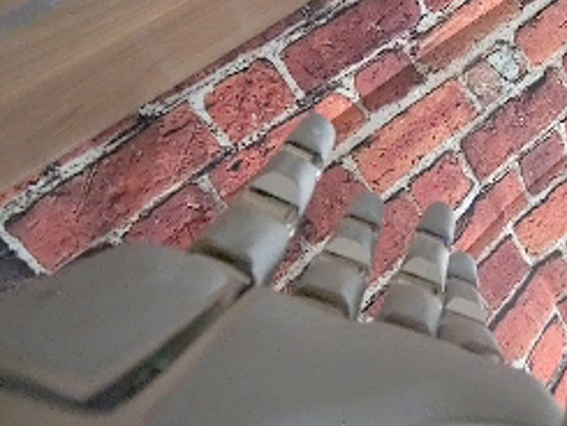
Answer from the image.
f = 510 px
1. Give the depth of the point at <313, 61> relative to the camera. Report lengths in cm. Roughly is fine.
62
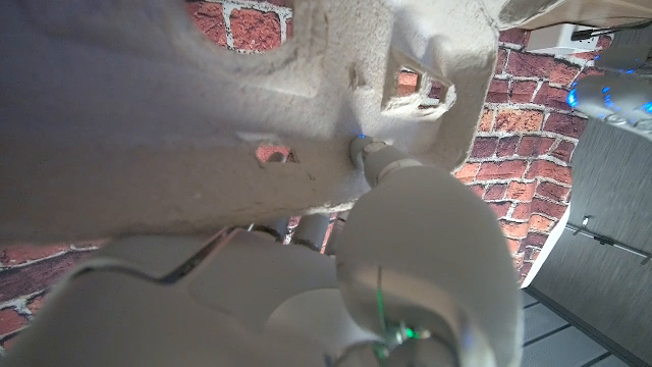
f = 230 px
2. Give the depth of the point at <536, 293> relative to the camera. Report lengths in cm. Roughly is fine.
196
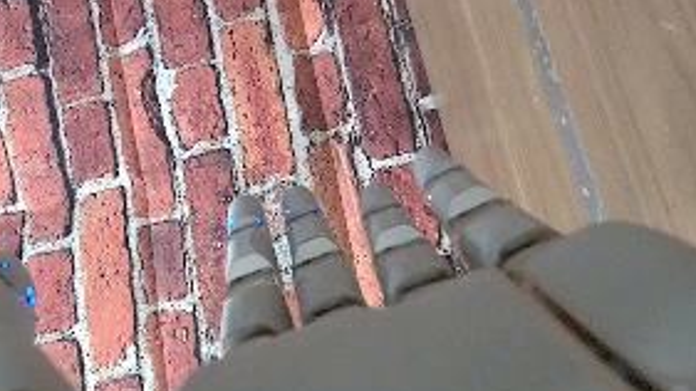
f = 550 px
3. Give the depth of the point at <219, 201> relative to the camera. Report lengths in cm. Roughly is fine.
60
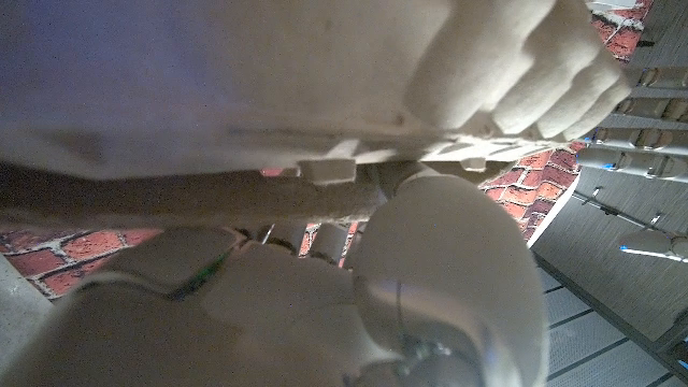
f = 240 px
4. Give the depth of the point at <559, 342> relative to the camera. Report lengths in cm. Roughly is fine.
168
